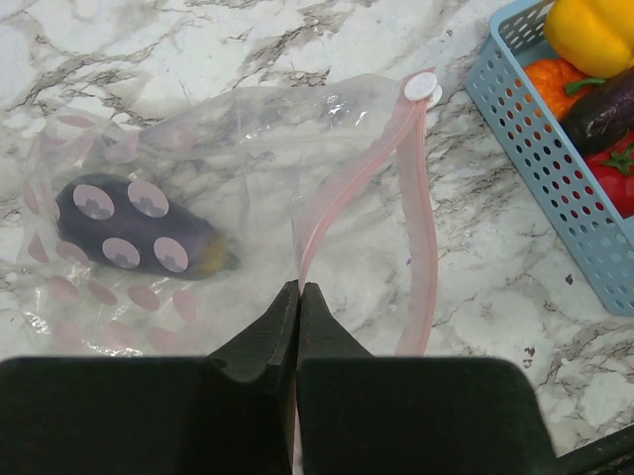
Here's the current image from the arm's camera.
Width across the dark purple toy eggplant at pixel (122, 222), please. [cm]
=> 7.9
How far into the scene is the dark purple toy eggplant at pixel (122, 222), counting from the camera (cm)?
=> 35.0
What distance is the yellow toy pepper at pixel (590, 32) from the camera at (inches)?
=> 12.1
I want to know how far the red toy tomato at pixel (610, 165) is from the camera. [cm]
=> 31.4
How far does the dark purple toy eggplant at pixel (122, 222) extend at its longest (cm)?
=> 15.6
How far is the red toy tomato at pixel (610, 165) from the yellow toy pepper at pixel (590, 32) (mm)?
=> 108
